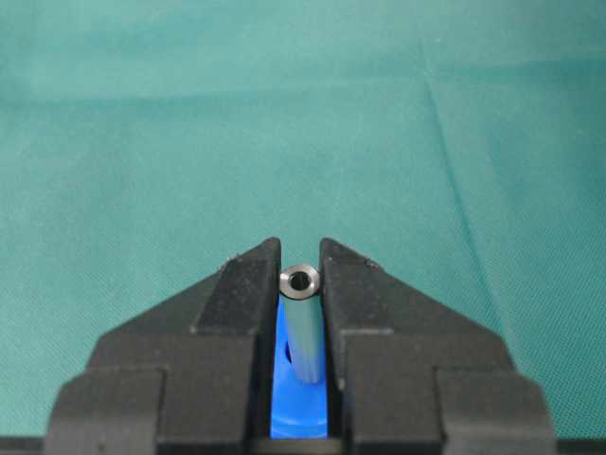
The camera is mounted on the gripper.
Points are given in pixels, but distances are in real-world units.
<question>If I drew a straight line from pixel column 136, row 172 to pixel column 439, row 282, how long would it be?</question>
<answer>15.0 cm.</answer>
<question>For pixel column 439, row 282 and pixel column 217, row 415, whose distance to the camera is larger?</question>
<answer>Pixel column 439, row 282.</answer>
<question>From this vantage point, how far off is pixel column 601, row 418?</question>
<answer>23.4 cm.</answer>
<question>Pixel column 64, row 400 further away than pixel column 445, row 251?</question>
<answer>No.</answer>
